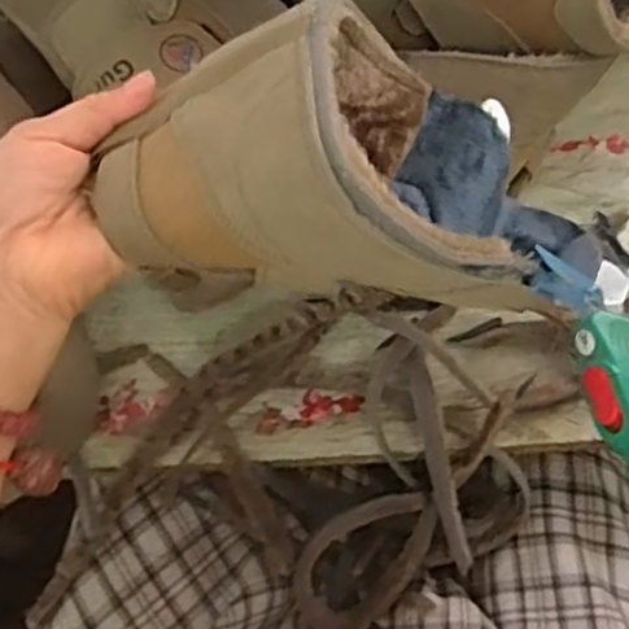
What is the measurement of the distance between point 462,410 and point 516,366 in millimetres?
45

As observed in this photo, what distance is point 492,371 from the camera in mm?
537

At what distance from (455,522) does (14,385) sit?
295mm

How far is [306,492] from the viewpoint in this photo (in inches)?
22.39

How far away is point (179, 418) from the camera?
1.777 feet

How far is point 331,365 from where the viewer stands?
0.552 meters

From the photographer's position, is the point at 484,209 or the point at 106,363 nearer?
the point at 484,209

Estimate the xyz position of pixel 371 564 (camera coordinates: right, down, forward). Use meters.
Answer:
(0.038, 0.156, 0.568)

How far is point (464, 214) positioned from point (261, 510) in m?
0.222

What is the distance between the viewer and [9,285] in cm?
31.8

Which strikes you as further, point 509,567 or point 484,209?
point 509,567

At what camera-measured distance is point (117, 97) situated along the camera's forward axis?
354 mm

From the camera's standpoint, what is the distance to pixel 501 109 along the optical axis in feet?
1.465

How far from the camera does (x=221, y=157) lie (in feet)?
0.995

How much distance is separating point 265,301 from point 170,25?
7.52 inches

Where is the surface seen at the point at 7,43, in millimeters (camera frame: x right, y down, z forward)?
(-209, -186, 575)

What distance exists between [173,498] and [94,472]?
0.051m

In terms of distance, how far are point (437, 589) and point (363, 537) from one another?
0.181 feet

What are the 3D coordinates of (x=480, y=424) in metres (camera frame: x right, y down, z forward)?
(0.100, 0.064, 0.514)

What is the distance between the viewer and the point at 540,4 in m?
0.481
